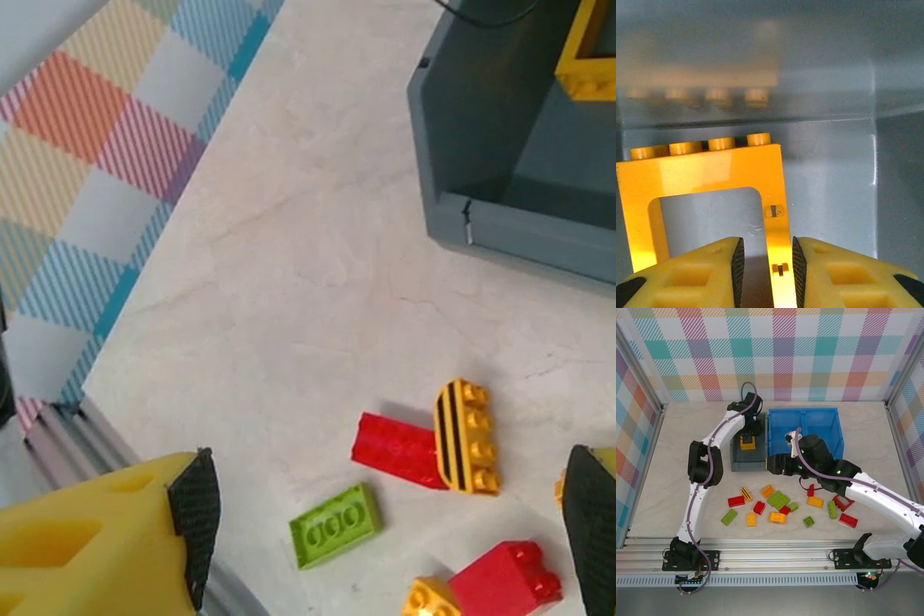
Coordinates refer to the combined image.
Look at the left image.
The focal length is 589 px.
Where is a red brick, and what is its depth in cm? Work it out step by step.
Location: (401, 449)
Endpoints: (396, 478), (411, 424)
Span in the image = sqrt((411 - 396)^2 + (478 - 424)^2) = 56 px
Actual span ≈ 3.2 cm
Depth = focal length * actual span / span in the image = 589 * 3.2 / 56 = 33.7 cm
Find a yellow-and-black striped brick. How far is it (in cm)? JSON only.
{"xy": [466, 439], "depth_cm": 31.8}
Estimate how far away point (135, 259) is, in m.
0.690
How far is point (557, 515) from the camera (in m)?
0.307
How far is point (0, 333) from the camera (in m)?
0.206
